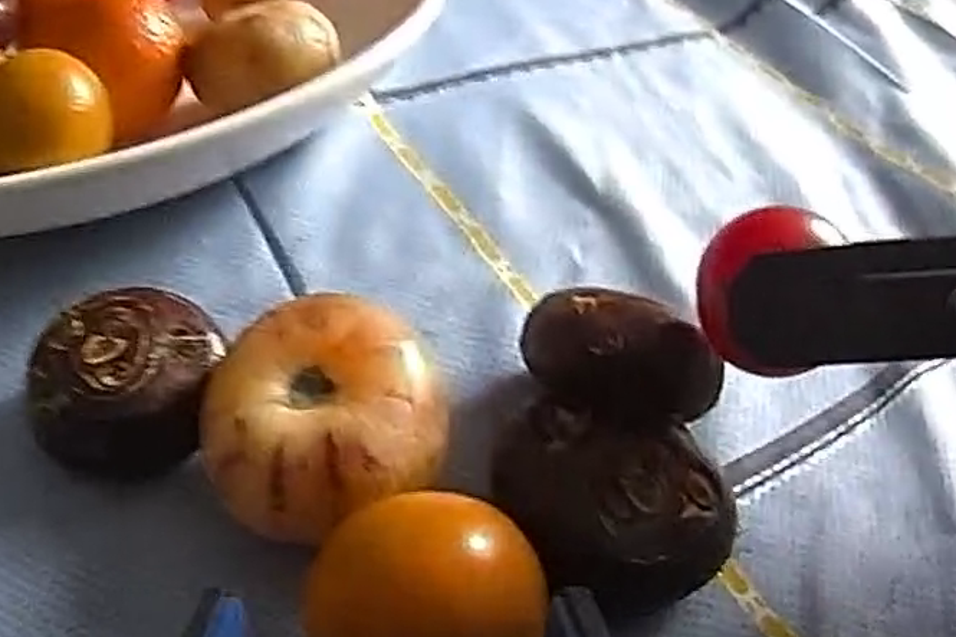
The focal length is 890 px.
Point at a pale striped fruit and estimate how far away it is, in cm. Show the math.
Pixel: (325, 414)
Edges: (207, 472), (428, 359)
Apparent span = sqrt((428 - 207)**2 + (472 - 359)**2) = 248 px
Actual span ~ 4.4 cm
Distance from the camera = focal length * actual span / apparent span = 890 * 4.4 / 248 = 15.8 cm
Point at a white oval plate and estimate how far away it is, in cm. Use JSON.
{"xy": [61, 207], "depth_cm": 19.2}
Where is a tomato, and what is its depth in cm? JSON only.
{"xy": [720, 289], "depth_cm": 14.3}
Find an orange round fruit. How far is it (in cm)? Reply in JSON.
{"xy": [423, 606], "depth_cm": 12.0}
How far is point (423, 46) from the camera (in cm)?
29.7
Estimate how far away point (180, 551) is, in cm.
16.3
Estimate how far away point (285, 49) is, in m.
0.216
